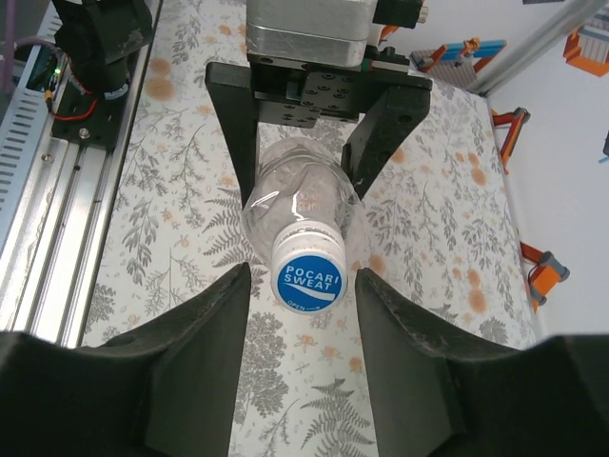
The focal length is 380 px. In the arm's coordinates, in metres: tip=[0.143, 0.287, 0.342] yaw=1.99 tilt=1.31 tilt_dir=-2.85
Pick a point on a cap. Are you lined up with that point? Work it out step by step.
Cap: at (307, 257)
Spot straight below the gripper: (301, 275)
Gap right in the image ≈ -0.005 m
Gap up in the image ≈ 0.002 m
Image right, in the arm's axes = (cos(yaw), sin(yaw)) = (cos(1.99), sin(1.99)) = (-0.407, 0.913)
Image up, in the arm's axes = (-sin(yaw), cos(yaw)) = (-0.913, -0.407)
Move = gap right × image right + gap up × image up = -0.005 × (-0.407, 0.913) + 0.002 × (-0.913, -0.407) = (0.000, -0.005) m
New position = tip + move = (0.143, 0.287) + (0.000, -0.005) = (0.143, 0.282) m
Length of the move = √(0.000² + (-0.005)²) = 0.005 m
Lined up (within 0.02 m)? 0.005 < 0.02, so yes
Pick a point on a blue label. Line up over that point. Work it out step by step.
Blue label: at (309, 283)
Spot straight below the gripper: (301, 275)
Gap right in the image ≈ 0.000 m
Gap up in the image ≈ -0.005 m
Image right, in the arm's axes = (cos(yaw), sin(yaw)) = (cos(1.99), sin(1.99)) = (-0.407, 0.913)
Image up, in the arm's axes = (-sin(yaw), cos(yaw)) = (-0.913, -0.407)
Move = gap right × image right + gap up × image up = 0.000 × (-0.407, 0.913) + (-0.005) × (-0.913, -0.407) = (0.005, 0.002) m
New position = tip + move = (0.143, 0.287) + (0.005, 0.002) = (0.148, 0.289) m
Length of the move = √(0.005² + 0.002²) = 0.005 m
Already lined up (within 0.02 m)? 0.005 < 0.02, so yes
